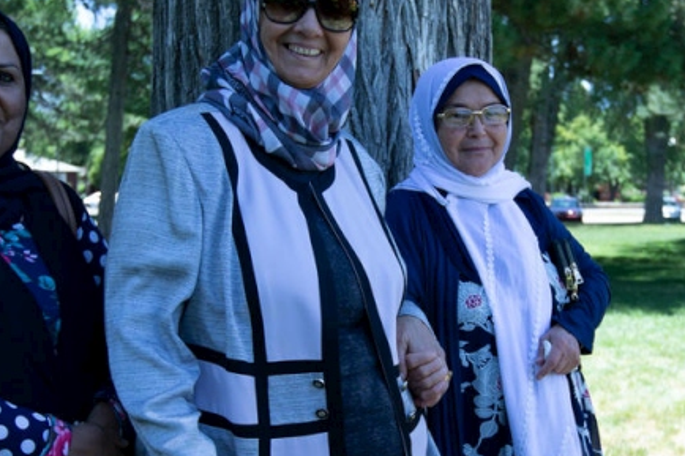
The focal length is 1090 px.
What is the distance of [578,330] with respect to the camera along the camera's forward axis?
276 cm

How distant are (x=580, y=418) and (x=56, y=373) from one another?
139 cm

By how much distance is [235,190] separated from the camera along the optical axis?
1.91 metres

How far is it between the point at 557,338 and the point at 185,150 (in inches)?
47.2

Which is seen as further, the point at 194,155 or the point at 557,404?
the point at 557,404

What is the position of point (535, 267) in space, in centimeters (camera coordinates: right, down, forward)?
(49, 10, 277)

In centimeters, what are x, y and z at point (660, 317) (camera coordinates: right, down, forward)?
(367, 104, 1239)

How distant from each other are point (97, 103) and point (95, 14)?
15070mm

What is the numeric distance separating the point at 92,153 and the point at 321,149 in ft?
132

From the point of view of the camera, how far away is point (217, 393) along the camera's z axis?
1.90 metres

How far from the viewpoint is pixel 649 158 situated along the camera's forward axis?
1749 inches

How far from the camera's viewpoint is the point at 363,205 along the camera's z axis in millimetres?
2123

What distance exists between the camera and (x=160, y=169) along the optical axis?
74.8 inches

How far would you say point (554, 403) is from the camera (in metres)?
2.70

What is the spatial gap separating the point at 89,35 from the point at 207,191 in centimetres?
2921

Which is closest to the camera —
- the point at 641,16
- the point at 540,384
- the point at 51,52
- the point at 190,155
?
the point at 190,155

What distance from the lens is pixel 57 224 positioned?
2149mm

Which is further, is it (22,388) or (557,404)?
(557,404)

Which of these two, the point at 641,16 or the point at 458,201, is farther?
the point at 641,16

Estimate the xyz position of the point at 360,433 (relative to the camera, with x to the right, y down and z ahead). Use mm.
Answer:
(33, 372, 1955)

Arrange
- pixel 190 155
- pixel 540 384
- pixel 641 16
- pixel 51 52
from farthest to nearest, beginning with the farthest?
pixel 51 52
pixel 641 16
pixel 540 384
pixel 190 155

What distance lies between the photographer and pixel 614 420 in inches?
284

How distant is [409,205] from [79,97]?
2941cm
